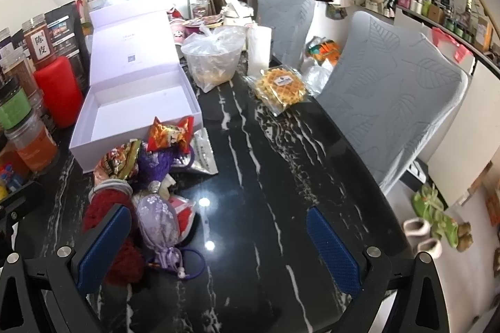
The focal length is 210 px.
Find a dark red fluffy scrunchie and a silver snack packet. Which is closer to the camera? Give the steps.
Dark red fluffy scrunchie: pixel (128, 266), depth ≈ 16.7 cm
Silver snack packet: pixel (199, 161), depth ≈ 29.1 cm
Depths: 16.7 < 29.1
Answer: dark red fluffy scrunchie
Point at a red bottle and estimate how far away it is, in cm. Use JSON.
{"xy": [56, 81], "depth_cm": 34.1}
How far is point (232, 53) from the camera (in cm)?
43.4
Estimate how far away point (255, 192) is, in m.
0.28
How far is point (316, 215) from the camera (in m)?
0.09
